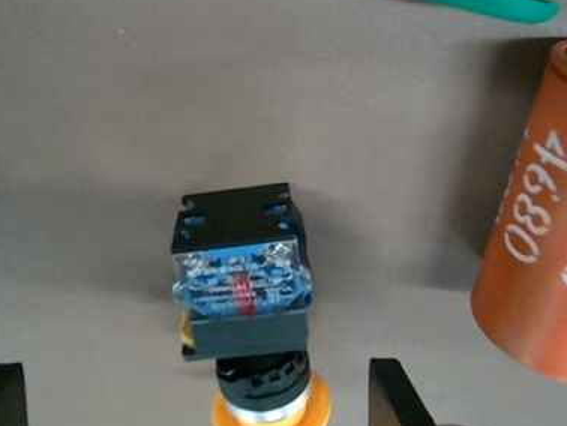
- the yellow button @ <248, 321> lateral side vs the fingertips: right
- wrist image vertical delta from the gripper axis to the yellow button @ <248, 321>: up: 1.8 cm
